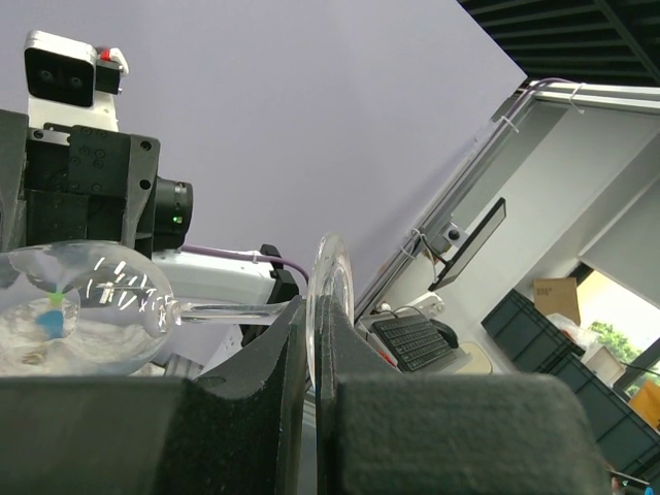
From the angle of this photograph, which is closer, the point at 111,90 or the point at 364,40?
the point at 111,90

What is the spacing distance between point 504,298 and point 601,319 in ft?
1.95

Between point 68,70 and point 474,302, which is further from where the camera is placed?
point 474,302

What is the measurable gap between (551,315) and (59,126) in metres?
2.86

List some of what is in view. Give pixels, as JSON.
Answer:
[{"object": "wine glass", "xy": [93, 309]}]

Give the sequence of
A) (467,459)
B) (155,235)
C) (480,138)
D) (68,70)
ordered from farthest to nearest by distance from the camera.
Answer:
1. (480,138)
2. (155,235)
3. (68,70)
4. (467,459)

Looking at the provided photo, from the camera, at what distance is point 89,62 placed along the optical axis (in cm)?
28.3

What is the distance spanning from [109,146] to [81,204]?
0.157 ft

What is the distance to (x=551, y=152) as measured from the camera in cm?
313.4

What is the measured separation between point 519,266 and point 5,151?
304.6 centimetres

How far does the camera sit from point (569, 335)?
237.1 centimetres

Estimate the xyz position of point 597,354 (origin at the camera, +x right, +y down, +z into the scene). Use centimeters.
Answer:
(148.3, 56.9, 224.9)

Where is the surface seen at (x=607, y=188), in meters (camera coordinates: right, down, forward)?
(1.801, -0.425, 2.629)

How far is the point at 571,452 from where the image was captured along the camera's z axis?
0.03 m

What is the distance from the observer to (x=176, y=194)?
40.1 centimetres

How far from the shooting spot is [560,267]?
286.0 cm

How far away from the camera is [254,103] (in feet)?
2.36

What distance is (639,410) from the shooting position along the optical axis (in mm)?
2052
